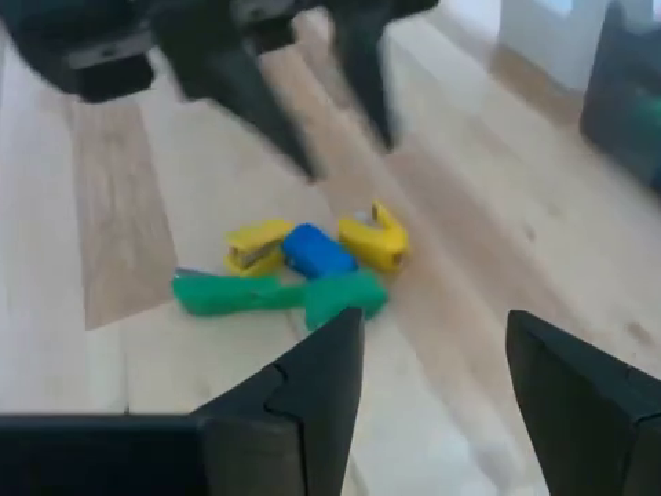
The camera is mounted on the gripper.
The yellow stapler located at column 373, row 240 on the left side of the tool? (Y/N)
Y.
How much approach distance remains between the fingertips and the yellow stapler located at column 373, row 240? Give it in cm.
Roughly 11.9 centimetres.
